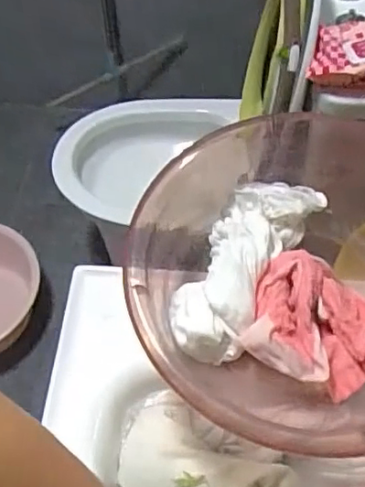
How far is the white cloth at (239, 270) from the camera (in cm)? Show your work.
Edges: (290, 185), (190, 357)
Physical size ≈ 21.0 cm
Apparent size = √((290 - 190)² + (357 - 185)²) = 199 px
Focal length ≈ 580 px
Distance from the camera = focal length · physical size / apparent size = 580 · 21.0 / 199 = 61.2 cm
